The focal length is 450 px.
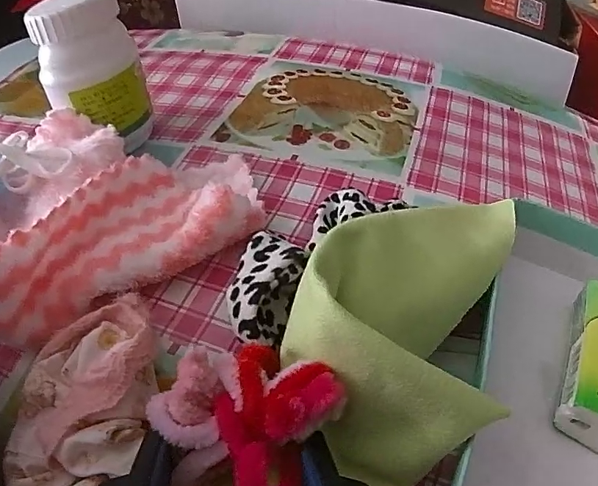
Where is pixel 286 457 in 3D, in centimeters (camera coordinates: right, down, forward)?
(-0.2, 5.2, 10.3)

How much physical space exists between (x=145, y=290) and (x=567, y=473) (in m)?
0.182

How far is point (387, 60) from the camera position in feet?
1.099

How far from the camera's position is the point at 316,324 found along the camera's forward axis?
0.352 feet

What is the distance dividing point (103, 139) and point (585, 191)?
0.908 feet

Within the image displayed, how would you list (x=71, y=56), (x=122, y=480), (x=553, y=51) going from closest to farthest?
(x=122, y=480) < (x=71, y=56) < (x=553, y=51)

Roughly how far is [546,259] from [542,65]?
0.257 metres

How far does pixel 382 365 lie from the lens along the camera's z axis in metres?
0.100

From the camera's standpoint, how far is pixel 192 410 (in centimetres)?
10.6

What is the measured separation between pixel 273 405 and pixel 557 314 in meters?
0.139

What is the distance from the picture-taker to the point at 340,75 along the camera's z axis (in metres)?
0.316

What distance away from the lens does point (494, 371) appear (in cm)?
15.3

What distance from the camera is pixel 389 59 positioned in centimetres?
33.8

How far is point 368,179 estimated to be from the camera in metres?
0.234

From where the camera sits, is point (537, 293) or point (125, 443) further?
point (537, 293)

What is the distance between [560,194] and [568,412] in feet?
0.491

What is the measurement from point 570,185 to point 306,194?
0.543 ft

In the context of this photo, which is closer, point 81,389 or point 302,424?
point 302,424

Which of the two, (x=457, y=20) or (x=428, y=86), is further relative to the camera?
(x=457, y=20)

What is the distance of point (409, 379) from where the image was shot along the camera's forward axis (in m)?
0.100

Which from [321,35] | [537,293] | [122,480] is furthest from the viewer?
[321,35]

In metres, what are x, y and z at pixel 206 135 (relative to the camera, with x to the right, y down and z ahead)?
(-0.054, -0.067, 0.266)

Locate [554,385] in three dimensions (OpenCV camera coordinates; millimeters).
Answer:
(101, 49, 149)
